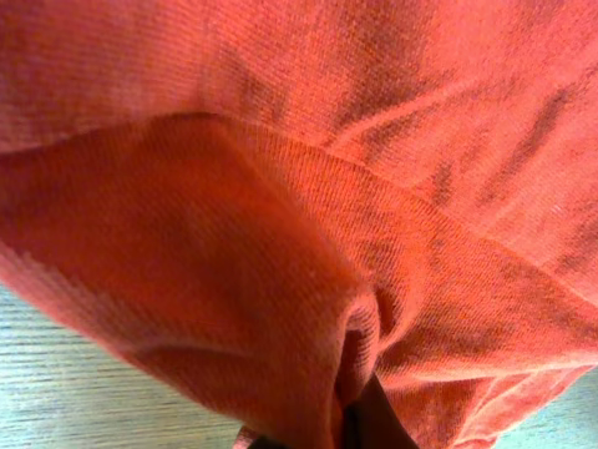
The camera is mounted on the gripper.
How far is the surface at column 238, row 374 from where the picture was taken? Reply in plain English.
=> The distance between the camera and the surface at column 238, row 374 comes out to 85 mm.
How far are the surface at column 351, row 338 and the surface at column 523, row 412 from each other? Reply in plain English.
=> The straight-line distance between the surface at column 351, row 338 and the surface at column 523, row 412 is 111 mm.
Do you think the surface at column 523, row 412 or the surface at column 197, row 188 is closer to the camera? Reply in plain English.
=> Between the surface at column 523, row 412 and the surface at column 197, row 188, the one that comes first in depth is the surface at column 197, row 188.
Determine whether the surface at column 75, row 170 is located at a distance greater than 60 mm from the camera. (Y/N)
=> Y.
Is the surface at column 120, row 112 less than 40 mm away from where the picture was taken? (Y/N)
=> N.
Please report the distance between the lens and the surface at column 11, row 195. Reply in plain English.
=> The distance between the lens and the surface at column 11, row 195 is 75 mm.
